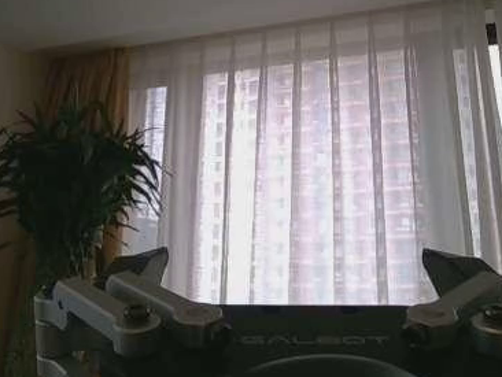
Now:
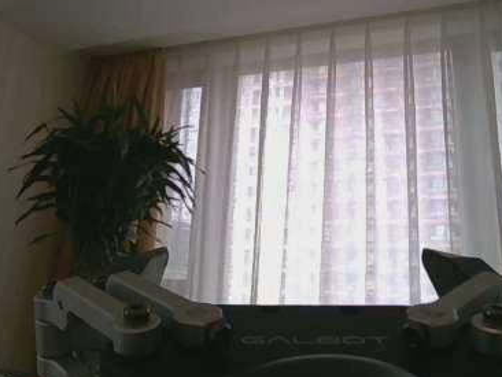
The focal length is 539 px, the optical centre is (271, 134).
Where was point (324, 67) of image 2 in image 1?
[289, 64]
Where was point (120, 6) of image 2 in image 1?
[80, 5]
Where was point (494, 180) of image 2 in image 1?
[457, 175]
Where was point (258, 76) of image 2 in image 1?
[224, 73]
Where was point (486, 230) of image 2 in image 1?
[450, 221]
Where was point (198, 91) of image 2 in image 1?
[162, 90]
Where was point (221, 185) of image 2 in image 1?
[188, 186]
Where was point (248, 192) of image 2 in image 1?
[216, 192]
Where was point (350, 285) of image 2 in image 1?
[319, 278]
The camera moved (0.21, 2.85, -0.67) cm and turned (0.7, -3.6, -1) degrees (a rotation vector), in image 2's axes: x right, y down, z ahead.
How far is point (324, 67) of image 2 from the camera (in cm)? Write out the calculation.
Match in image 1: (289, 64)
Lens distortion: small
With the camera's turn undone = (289, 64) rotated by (-0.7, 3.6, 1) degrees = (324, 71)
Parallax in y = 71 - 67 = 4 px, too small to triangulate
Estimated depth ~ 278.6 cm
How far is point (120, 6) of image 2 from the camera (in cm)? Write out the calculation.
Match in image 1: (80, 5)
Lens distortion: small
With the camera's turn undone = (80, 5) rotated by (-0.7, 3.6, 1) degrees = (120, 11)
Parallax in y = 11 - 6 = 5 px, too small to triangulate
Estimated depth ~ 254.6 cm
